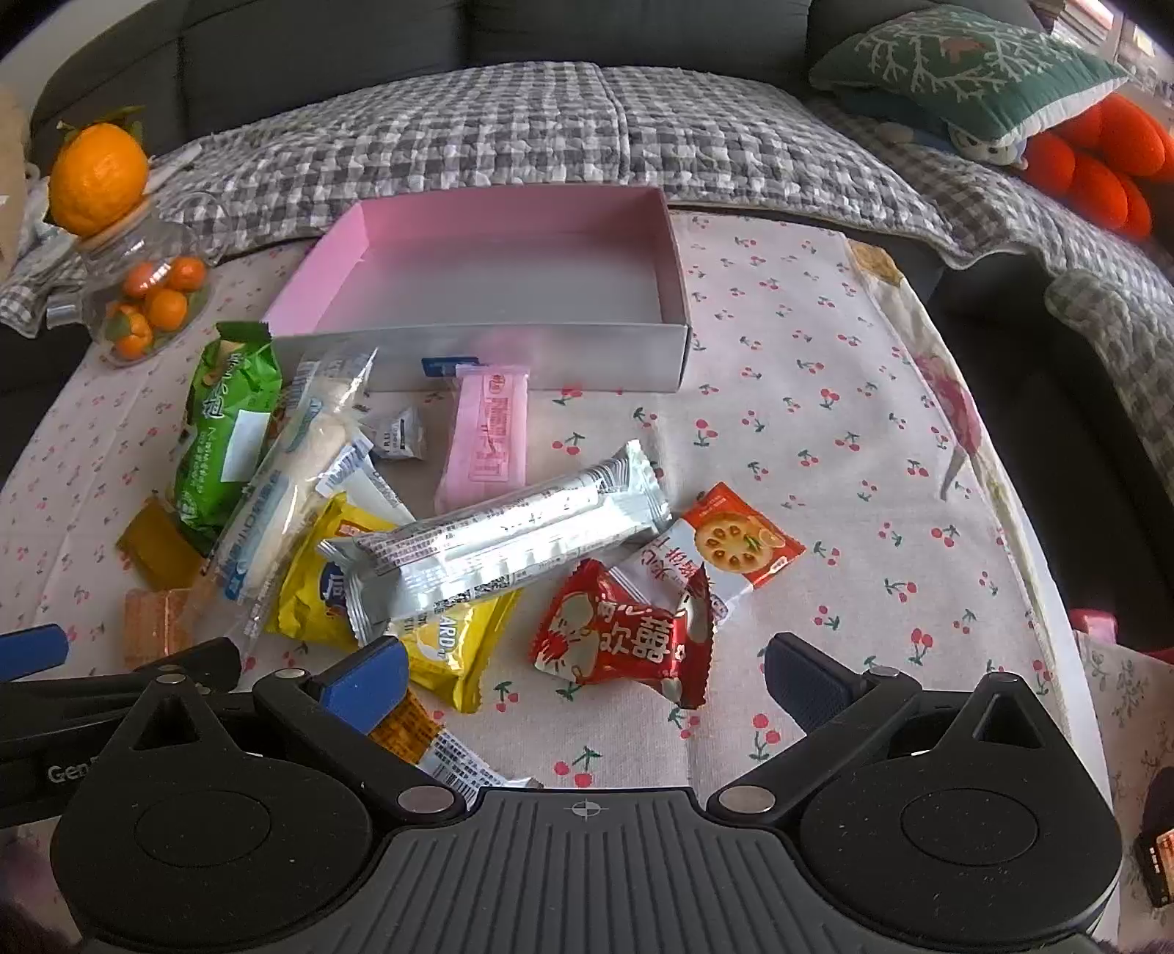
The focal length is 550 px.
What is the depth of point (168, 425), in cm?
30.0
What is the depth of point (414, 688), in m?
0.20
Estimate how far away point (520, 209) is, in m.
0.39
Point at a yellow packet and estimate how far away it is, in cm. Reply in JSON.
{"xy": [439, 638], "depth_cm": 19.2}
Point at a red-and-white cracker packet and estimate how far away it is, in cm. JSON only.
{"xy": [723, 547], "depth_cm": 22.5}
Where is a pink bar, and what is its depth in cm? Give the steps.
Position in the image: (487, 434)
Opposite edges: (451, 438), (527, 440)
Apparent span = √((527 - 451)² + (440 - 438)²) = 76 px
Physical span ≈ 3.4 cm
Distance = focal length × physical span / apparent span = 550 × 3.4 / 76 = 24.6 cm
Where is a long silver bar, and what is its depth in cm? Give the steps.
Position in the image: (507, 535)
Opposite edges: (487, 501), (515, 586)
Apparent span = √((515 - 487)² + (586 - 501)²) = 89 px
Physical span ≈ 3.2 cm
Distance = focal length × physical span / apparent span = 550 × 3.2 / 89 = 19.8 cm
